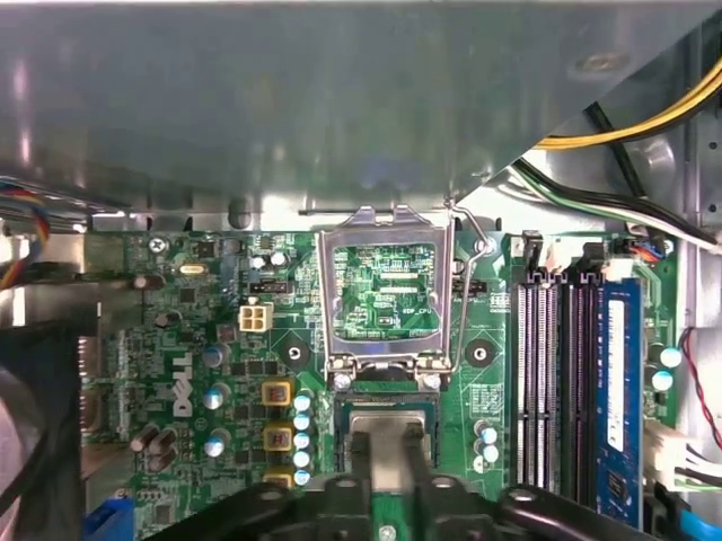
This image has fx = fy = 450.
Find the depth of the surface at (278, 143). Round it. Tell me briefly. Looks like 0.09 metres.
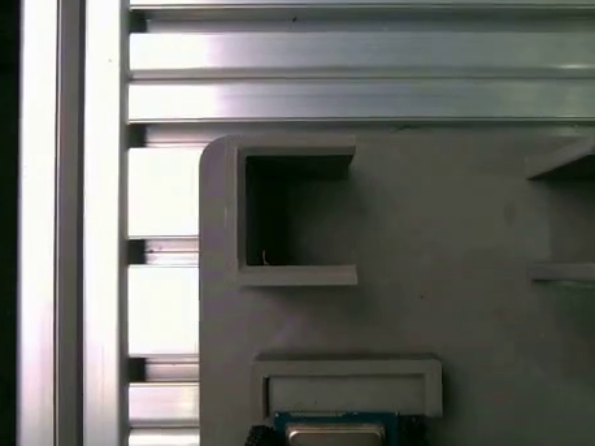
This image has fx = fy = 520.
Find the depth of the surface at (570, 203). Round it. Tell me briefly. Looks like 0.17 metres.
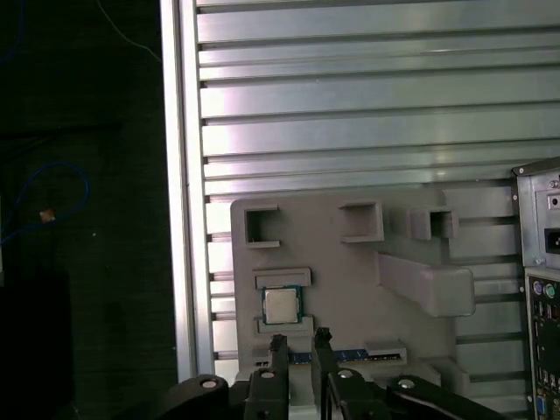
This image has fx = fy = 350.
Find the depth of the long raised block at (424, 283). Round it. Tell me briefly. Looks like 0.22 metres.
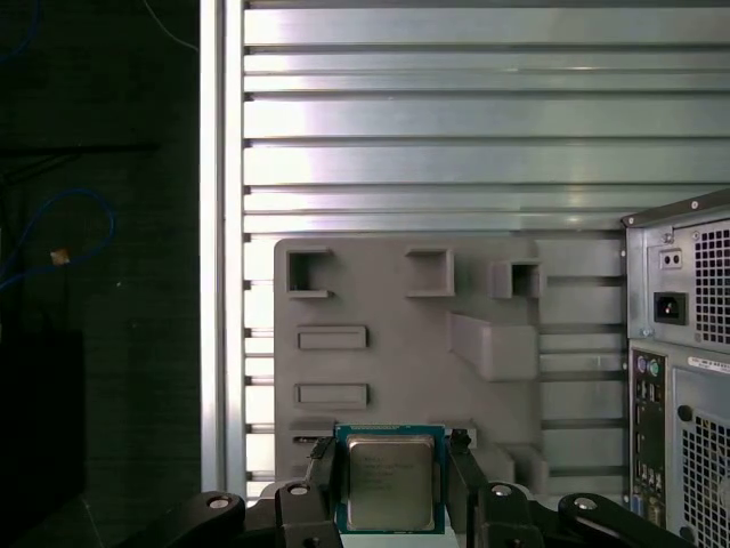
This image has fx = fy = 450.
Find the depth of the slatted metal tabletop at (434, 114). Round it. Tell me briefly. Looks like 0.38 metres.
